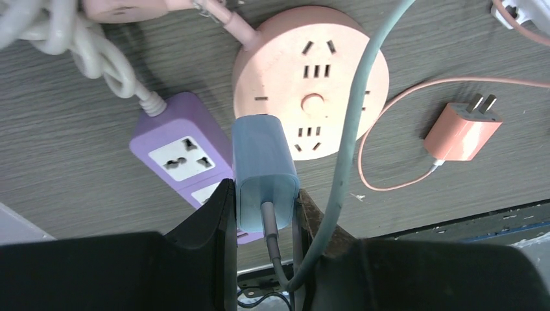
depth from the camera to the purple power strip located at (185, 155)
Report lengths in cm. Approx. 19.3 centimetres
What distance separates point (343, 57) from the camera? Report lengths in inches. Approx. 6.3 inches
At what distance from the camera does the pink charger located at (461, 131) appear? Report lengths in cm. Approx. 22.1 centimetres
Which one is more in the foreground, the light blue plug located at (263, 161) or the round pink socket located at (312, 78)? The light blue plug
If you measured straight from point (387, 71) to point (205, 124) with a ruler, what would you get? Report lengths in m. Approx. 0.122 metres
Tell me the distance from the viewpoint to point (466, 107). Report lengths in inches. Approx. 8.9 inches
